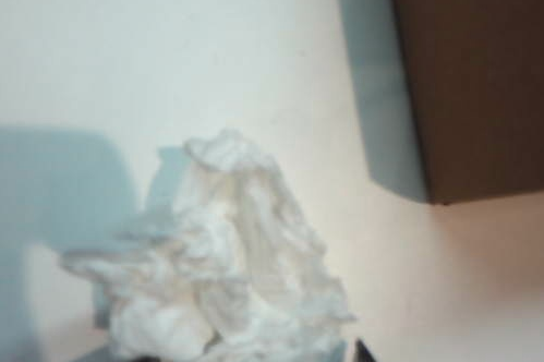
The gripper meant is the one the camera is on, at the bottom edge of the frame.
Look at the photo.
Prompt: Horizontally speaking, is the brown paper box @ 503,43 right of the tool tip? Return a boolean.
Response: true

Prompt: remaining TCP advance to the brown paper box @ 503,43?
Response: 34 mm

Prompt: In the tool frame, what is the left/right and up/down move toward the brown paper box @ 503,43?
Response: right: 48 mm, up: 52 mm

